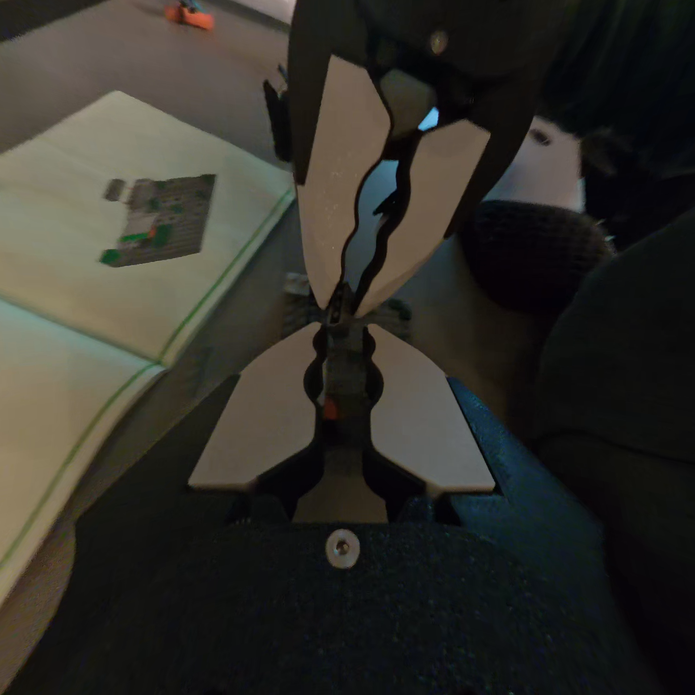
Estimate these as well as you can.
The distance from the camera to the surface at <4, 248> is 0.175 metres.
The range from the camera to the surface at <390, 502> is 0.075 metres.
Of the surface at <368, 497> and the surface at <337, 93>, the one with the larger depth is the surface at <368, 497>.
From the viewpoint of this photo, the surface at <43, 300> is 0.169 metres away.
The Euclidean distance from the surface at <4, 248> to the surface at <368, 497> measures 0.264 metres.
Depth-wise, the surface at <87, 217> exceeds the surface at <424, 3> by 0.105 metres.
